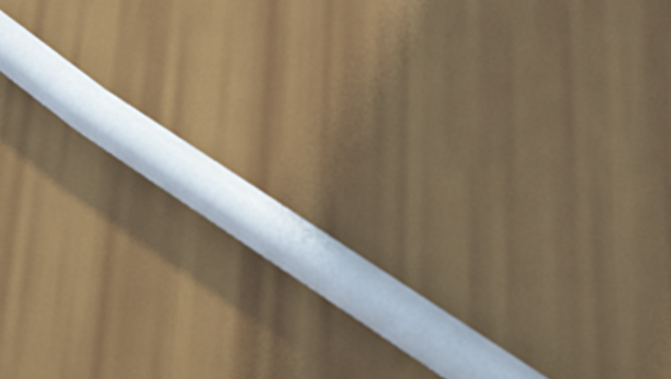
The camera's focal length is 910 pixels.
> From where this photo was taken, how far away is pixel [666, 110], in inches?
4.4
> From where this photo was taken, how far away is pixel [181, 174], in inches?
4.6
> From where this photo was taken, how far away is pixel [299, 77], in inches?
4.9
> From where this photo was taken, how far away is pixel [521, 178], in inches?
4.5
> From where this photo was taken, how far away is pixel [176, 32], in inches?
5.1
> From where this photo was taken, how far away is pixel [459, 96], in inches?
4.7
